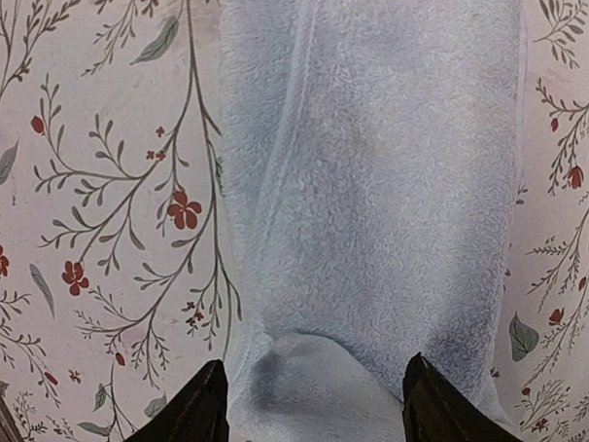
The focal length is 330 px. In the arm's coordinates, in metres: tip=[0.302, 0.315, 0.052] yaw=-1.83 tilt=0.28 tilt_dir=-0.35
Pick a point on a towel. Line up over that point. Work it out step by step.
Towel: at (369, 93)
Spot straight below the gripper: (313, 328)
Error right in the image ≈ 0.023 m
Error up in the image ≈ 0.088 m
Image right, in the arm's axes = (cos(yaw), sin(yaw)) = (cos(-1.83), sin(-1.83)) = (-0.256, -0.967)
Image up, in the arm's axes = (-sin(yaw), cos(yaw)) = (0.967, -0.256)
Move = error right × image right + error up × image up = 0.023 × (-0.256, -0.967) + 0.088 × (0.967, -0.256) = (0.079, -0.045) m
Target = tip + move = (0.302, 0.315) + (0.079, -0.045) = (0.381, 0.270) m
Distance to move = √(0.079² + (-0.045)²) = 0.091 m
Lined up already (within 0.02 m)? 0.091 ≥ 0.02, so no
